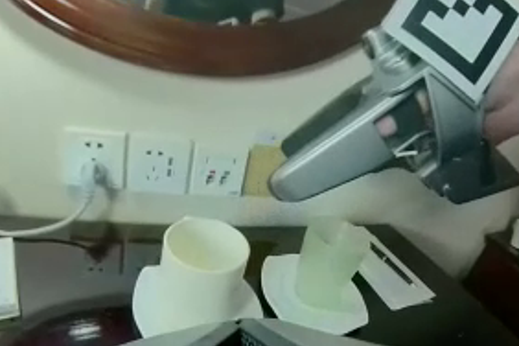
[request] wondering how long the cup at x=332, y=254 is
Report lengths in m. No need to be exact.
[reply] 0.11 m
[request] Ignore everything else; how wide is the cup at x=332, y=254 (m)? No need to be exact.
[reply] 0.06 m
[request] What distance separates the white saucer at x=278, y=271 from the camera (m)? No need to be exact.
[reply] 0.38 m
[request] Judging from the image, how far is the white saucer at x=278, y=271 from the cup at x=332, y=254 (m)? No need to be exact.
[reply] 0.11 m
